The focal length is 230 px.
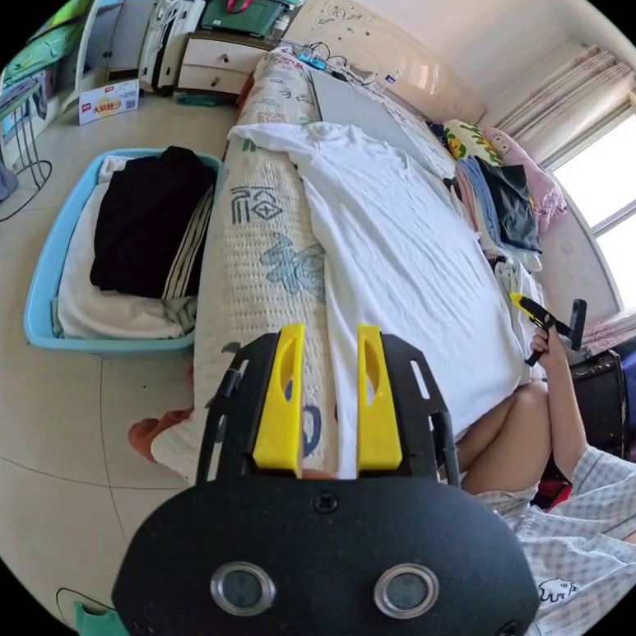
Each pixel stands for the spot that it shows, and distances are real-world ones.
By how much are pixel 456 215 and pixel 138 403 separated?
98.6cm

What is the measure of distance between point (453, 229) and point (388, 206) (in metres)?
0.232

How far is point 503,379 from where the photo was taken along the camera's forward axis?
345 mm

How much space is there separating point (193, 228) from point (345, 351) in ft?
1.462

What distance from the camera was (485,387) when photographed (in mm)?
306

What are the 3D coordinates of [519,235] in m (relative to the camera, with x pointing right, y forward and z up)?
(0.636, 0.531, 0.267)

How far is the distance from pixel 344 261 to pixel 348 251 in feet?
0.075

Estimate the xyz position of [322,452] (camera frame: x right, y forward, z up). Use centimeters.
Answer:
(0.2, 17.3, -11.1)

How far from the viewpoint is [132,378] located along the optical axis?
0.481 m

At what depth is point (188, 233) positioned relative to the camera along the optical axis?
43.5 centimetres

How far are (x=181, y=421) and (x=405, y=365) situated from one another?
10.52 inches

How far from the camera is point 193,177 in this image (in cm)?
44.7

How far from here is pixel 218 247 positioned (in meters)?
0.243

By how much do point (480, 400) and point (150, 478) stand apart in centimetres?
73.9

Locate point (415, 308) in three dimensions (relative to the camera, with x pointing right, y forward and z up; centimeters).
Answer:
(12.8, 28.5, 1.2)

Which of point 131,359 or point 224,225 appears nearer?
point 224,225

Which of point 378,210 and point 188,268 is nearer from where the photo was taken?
point 378,210

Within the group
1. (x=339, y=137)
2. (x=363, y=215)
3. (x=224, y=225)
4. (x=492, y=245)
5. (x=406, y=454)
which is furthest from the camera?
(x=492, y=245)

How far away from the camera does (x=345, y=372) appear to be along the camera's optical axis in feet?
0.666

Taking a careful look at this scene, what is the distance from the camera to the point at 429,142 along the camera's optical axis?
1.015 metres

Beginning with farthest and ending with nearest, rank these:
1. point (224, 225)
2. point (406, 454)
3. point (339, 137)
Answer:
1. point (339, 137)
2. point (224, 225)
3. point (406, 454)

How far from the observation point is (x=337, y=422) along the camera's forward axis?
18.5cm

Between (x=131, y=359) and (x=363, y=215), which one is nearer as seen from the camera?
(x=363, y=215)
